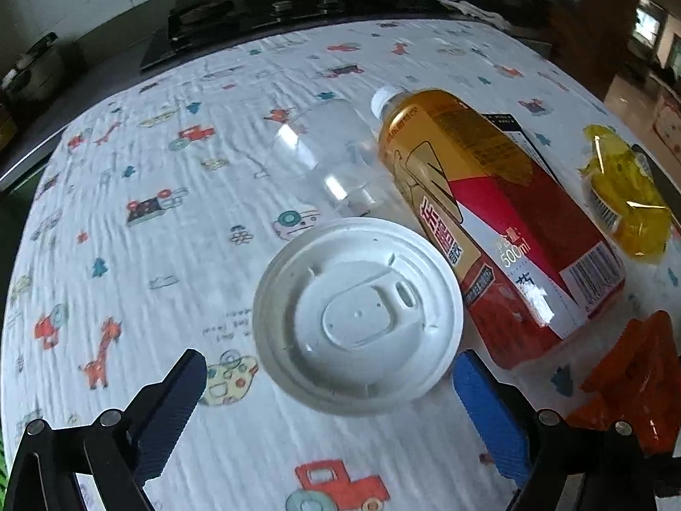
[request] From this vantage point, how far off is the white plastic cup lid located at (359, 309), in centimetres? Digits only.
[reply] 15.3
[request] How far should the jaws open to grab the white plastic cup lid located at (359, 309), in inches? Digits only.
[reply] 4.0
